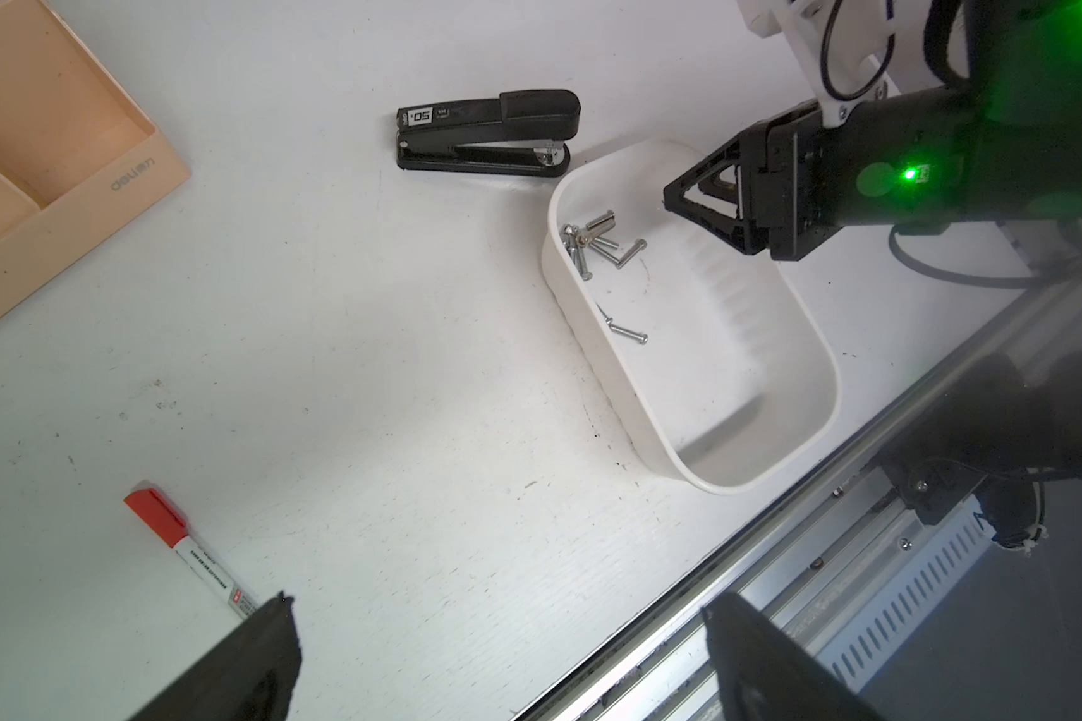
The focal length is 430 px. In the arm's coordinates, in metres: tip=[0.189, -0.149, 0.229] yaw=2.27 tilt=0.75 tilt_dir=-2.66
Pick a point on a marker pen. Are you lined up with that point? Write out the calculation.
Marker pen: pixel (150, 503)
Where the gripper would land if it went straight down: (447, 532)
Offset right in the picture: about -0.189 m
Offset up in the picture: about 0.019 m
Picture right, in the arm's axes = (cos(yaw), sin(yaw)) = (cos(2.27), sin(2.27)) = (-0.644, 0.765)
Picture up, in the arm's axes = (-sin(yaw), cos(yaw)) = (-0.765, -0.644)
Move = offset right * picture right + offset up * picture up = -0.189 * (-0.644, 0.765) + 0.019 * (-0.765, -0.644) = (0.107, -0.157) m
Goal = tip + move = (0.189, -0.149) + (0.107, -0.157) = (0.296, -0.306) m
Distance to move = sqrt(0.107^2 + (-0.157)^2) = 0.190 m
Lined up (within 0.02 m)? 0.190 >= 0.02, so no
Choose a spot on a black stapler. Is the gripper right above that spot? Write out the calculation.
Black stapler: pixel (508, 133)
Where the gripper would land if it went straight down: (447, 532)
Offset right in the picture: about 0.036 m
Offset up in the picture: about 0.291 m
Picture right, in the arm's axes = (cos(yaw), sin(yaw)) = (cos(2.27), sin(2.27)) = (-0.644, 0.765)
Picture up, in the arm's axes = (-sin(yaw), cos(yaw)) = (-0.765, -0.644)
Move = offset right * picture right + offset up * picture up = 0.036 * (-0.644, 0.765) + 0.291 * (-0.765, -0.644) = (-0.246, -0.160) m
Goal = tip + move = (0.189, -0.149) + (-0.246, -0.160) = (-0.057, -0.309) m
Distance to move = sqrt((-0.246)^2 + (-0.160)^2) = 0.293 m
Lined up (within 0.02 m)? 0.293 >= 0.02, so no
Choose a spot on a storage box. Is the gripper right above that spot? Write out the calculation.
Storage box: pixel (723, 396)
Where the gripper would land if it went straight down: (447, 532)
Offset right in the picture: about 0.233 m
Offset up in the picture: about 0.102 m
Picture right, in the arm's axes = (cos(yaw), sin(yaw)) = (cos(2.27), sin(2.27)) = (-0.644, 0.765)
Picture up, in the arm's axes = (-sin(yaw), cos(yaw)) = (-0.765, -0.644)
Move = offset right * picture right + offset up * picture up = 0.233 * (-0.644, 0.765) + 0.102 * (-0.765, -0.644) = (-0.228, 0.113) m
Goal = tip + move = (0.189, -0.149) + (-0.228, 0.113) = (-0.039, -0.036) m
Distance to move = sqrt((-0.228)^2 + 0.113^2) = 0.254 m
Lined up (within 0.02 m)? 0.254 >= 0.02, so no
